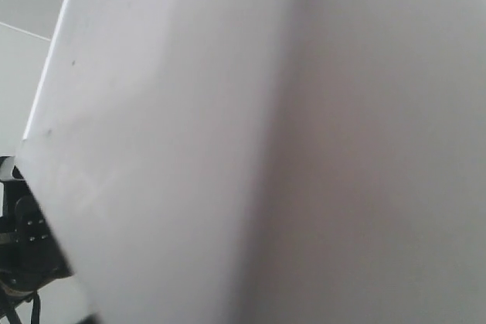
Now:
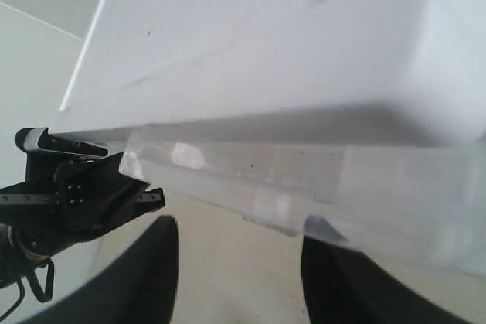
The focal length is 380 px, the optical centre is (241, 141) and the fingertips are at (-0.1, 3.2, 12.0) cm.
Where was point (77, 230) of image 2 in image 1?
[41, 271]
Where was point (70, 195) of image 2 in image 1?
[29, 232]
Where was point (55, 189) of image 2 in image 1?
[15, 226]
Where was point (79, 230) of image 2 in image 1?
[43, 270]
